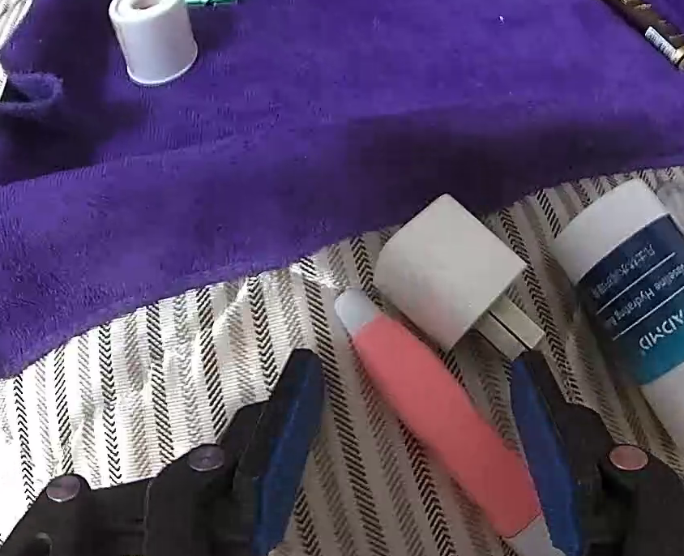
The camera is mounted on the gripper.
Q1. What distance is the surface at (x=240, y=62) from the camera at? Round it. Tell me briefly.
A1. 0.17 m or so.

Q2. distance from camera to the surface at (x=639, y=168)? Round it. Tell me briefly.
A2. About 0.16 m from the camera.

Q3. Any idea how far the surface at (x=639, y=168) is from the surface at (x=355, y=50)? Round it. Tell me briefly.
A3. Roughly 0.12 m.

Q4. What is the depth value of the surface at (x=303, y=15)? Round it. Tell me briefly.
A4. Somewhere near 0.19 m.

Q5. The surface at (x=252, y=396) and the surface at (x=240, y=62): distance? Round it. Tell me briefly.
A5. My estimate is 0.12 m.

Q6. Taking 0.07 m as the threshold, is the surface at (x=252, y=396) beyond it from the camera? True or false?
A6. true

